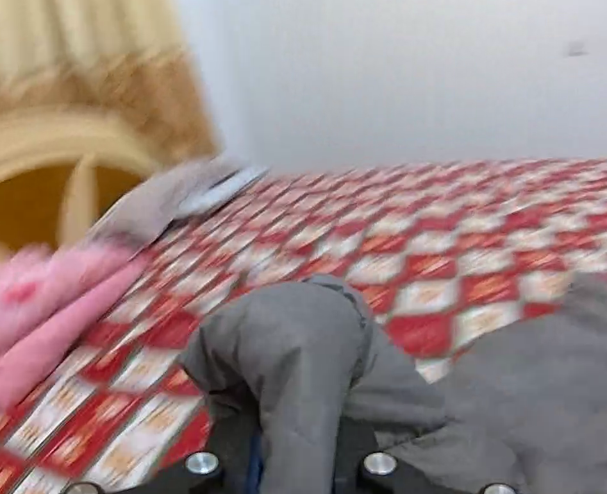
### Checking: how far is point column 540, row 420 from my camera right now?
243 mm

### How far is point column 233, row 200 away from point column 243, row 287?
705 mm

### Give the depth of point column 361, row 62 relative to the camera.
1960 mm

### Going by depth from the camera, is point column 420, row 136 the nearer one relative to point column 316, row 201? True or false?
false

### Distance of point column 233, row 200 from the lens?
1343 mm

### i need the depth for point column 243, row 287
691 mm

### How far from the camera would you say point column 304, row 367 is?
90 mm

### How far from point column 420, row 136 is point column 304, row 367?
2124 mm

